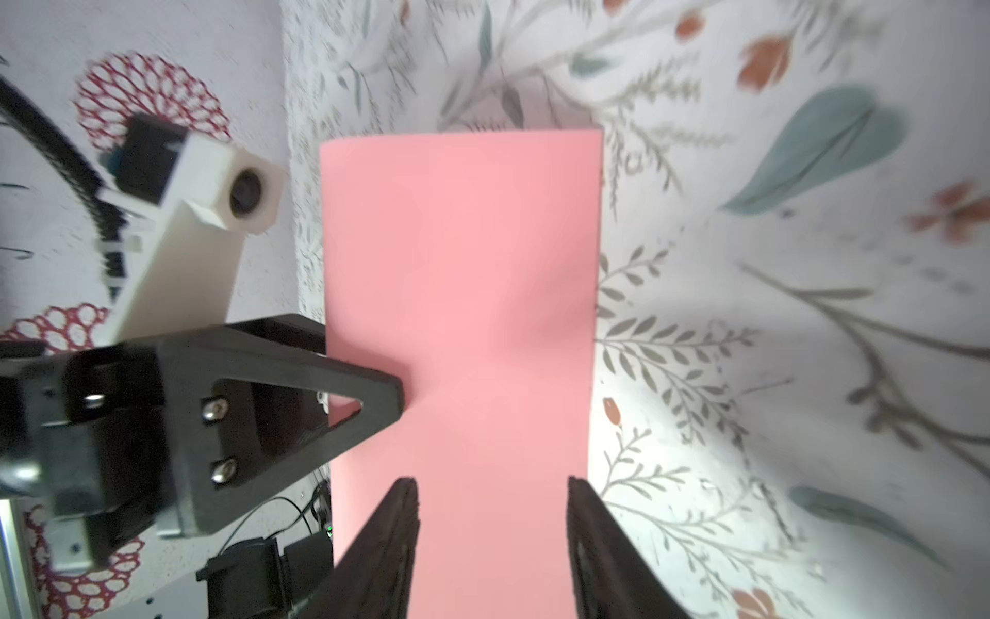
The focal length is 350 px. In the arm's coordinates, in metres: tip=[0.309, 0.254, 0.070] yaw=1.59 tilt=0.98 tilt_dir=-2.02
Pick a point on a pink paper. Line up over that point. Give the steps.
Pink paper: pixel (462, 220)
Where the gripper would land: (611, 437)
Error right in the image ≈ -0.038 m
Error up in the image ≈ 0.075 m
Image right, in the arm's axes = (cos(yaw), sin(yaw)) = (cos(1.59), sin(1.59)) = (-0.019, 1.000)
Image up, in the arm's axes = (-sin(yaw), cos(yaw)) = (-1.000, -0.019)
Move = error right × image right + error up × image up = -0.038 × (-0.019, 1.000) + 0.075 × (-1.000, -0.019) = (-0.074, -0.039) m
New position = tip + move = (0.309, 0.254) + (-0.074, -0.039) = (0.235, 0.215) m
Length of the move = √((-0.074)² + (-0.039)²) = 0.084 m
Lined up already (within 0.02 m)? 0.084 ≥ 0.02, so no
